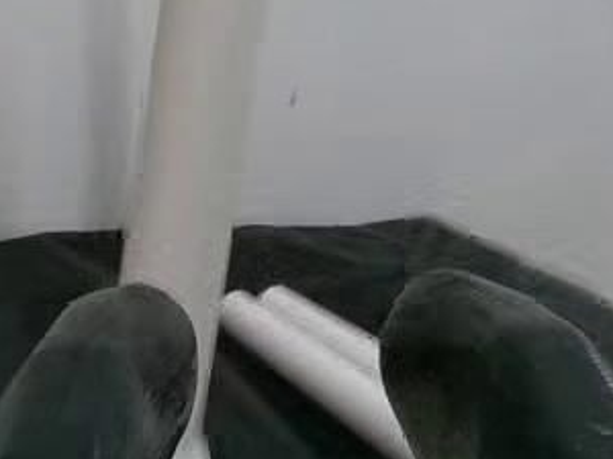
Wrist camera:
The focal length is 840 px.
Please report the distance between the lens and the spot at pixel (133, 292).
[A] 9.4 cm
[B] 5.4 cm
A
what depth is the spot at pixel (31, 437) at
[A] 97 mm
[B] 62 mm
B
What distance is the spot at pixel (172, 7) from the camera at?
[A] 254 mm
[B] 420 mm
A
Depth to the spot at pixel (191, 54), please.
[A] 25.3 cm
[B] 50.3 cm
A
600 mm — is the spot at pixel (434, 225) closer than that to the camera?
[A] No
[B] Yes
A
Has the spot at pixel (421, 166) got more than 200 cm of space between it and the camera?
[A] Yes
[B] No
B
